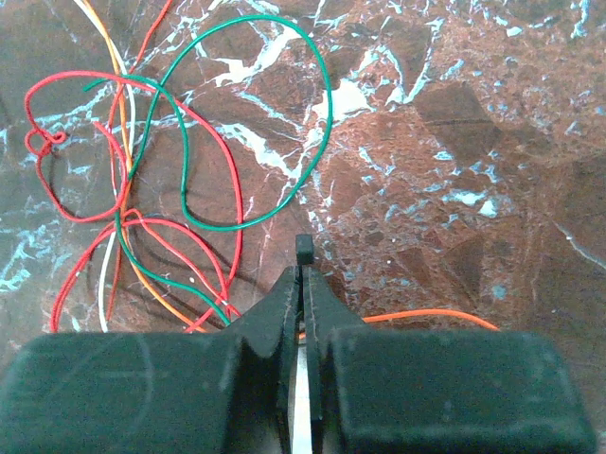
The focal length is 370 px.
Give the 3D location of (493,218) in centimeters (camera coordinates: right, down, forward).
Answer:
(6.7, -0.4, 13.1)

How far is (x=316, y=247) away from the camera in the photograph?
0.15 metres

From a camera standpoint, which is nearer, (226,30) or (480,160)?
(480,160)

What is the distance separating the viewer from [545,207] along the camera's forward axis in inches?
4.97

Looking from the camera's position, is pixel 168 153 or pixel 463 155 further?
pixel 168 153

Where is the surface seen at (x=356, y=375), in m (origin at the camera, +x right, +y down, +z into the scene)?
(0.004, 0.012, 0.032)

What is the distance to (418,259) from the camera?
0.456 ft

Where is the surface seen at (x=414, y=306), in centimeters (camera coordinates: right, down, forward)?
(4.1, 2.9, 14.0)

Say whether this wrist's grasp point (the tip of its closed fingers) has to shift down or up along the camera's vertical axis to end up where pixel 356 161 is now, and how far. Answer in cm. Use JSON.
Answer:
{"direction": "up", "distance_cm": 4.5}

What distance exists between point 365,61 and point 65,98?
0.16 metres

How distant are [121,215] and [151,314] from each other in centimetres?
5.0

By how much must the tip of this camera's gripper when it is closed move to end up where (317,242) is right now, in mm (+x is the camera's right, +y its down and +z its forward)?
(11, -13, 2)

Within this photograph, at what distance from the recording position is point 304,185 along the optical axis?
15.3cm

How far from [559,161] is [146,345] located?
0.461 feet

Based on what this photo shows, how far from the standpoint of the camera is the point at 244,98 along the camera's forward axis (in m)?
0.16

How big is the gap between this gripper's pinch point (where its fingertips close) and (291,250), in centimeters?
1.1

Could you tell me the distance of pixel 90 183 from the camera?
0.19 m

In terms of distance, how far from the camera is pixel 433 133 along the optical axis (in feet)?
0.45

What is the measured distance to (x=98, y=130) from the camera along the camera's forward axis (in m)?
0.19

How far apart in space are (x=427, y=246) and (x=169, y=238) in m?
0.11

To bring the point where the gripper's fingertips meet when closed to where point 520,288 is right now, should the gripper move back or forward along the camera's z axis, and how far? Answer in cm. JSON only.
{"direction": "back", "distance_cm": 2.0}

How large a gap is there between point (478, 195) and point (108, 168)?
0.17m

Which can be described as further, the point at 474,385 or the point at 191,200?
the point at 191,200

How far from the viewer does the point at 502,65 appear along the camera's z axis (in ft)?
0.43

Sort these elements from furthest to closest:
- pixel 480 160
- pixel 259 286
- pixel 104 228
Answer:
pixel 104 228
pixel 259 286
pixel 480 160

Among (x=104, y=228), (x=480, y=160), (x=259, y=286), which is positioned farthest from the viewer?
(x=104, y=228)

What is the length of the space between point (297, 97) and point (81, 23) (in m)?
0.13
